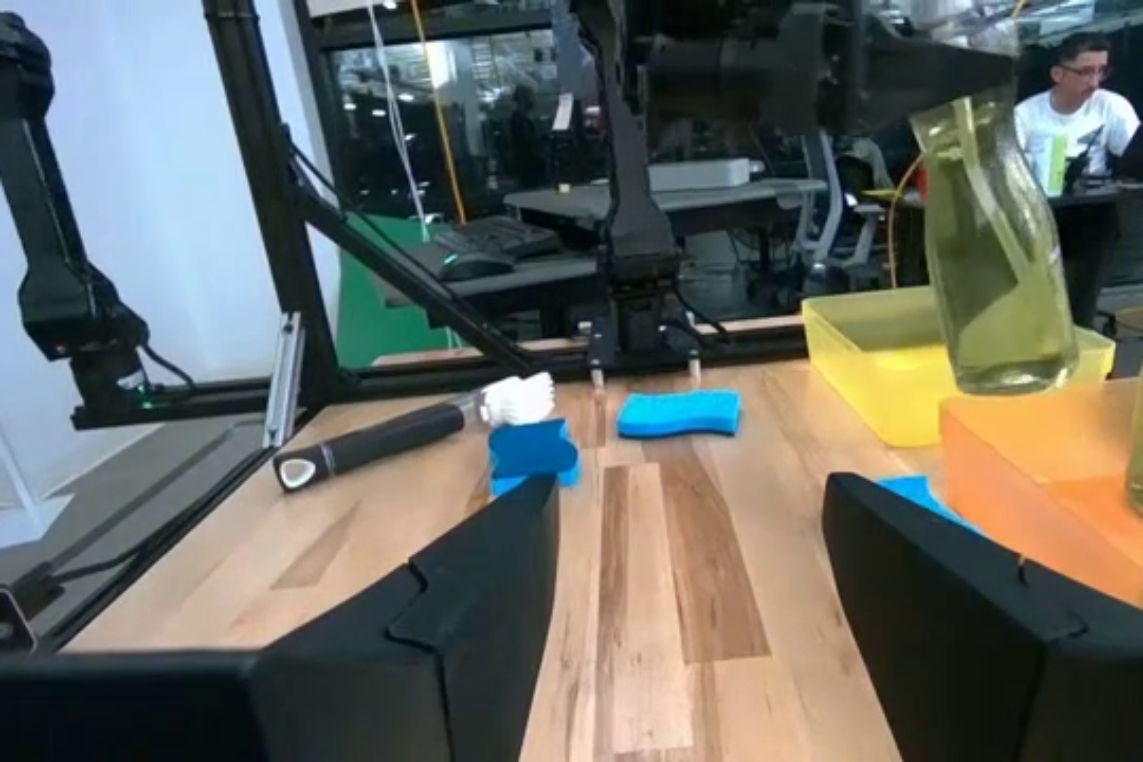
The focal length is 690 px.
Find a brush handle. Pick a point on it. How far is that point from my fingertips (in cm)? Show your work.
Where the fingertips would meet: pixel (703, 501), depth: about 10.9 cm
Brush handle: pixel (307, 466), depth: about 57.8 cm
Ahead = object depth - fingertip depth = 57.8 - 10.9 = 46.9 cm
Right of the fingertips: about -28.8 cm
Down from the fingertips: about 5.1 cm
Total distance = sqrt(ahead^2 + right^2 + down^2) = sqrt(46.9^2 + (-28.8)^2 + 5.1^2) = 55.3 cm
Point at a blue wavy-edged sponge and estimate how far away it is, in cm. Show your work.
Position in the image: (532, 451)
Edge pixels: (491, 462), (577, 450)
Size in the image = sqrt((577 - 491)^2 + (462 - 450)^2) = 87 px
True size: about 7.1 cm
Depth = focal length * true size / size in the image = 690 * 7.1 / 87 = 56.3 cm
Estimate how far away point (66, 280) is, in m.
0.74
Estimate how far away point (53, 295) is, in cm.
73.6
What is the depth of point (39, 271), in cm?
73.0
